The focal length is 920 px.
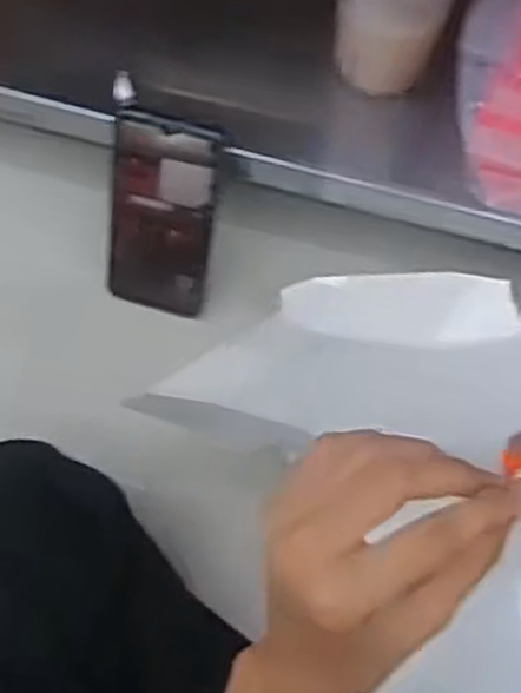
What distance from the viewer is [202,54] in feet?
2.54

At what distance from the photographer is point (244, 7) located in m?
0.77

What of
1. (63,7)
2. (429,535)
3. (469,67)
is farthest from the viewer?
(63,7)

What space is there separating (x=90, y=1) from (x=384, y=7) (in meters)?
0.28

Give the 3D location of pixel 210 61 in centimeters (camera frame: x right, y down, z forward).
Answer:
(-4.2, -23.8, 77.3)

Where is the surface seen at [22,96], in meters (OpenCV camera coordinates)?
(-0.191, -0.200, 0.734)

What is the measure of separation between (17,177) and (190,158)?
23.9 centimetres

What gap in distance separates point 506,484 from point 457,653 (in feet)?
1.09

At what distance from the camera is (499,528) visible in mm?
304

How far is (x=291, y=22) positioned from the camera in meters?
0.77

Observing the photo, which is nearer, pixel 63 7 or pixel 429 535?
pixel 429 535

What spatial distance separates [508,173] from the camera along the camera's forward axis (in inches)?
22.88

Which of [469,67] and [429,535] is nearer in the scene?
[429,535]

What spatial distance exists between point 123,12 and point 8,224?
20.2 centimetres

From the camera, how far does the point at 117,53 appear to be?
756 millimetres

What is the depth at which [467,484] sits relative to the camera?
30.1 cm

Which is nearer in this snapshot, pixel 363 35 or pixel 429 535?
pixel 429 535

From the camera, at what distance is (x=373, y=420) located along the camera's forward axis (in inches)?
19.05

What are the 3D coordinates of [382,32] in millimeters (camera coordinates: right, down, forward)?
(76, -196, 583)

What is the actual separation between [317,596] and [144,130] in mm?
401

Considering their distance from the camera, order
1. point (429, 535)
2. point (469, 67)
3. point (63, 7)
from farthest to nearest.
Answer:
point (63, 7) → point (469, 67) → point (429, 535)

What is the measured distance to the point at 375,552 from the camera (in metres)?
0.29

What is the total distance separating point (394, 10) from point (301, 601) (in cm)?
41.1
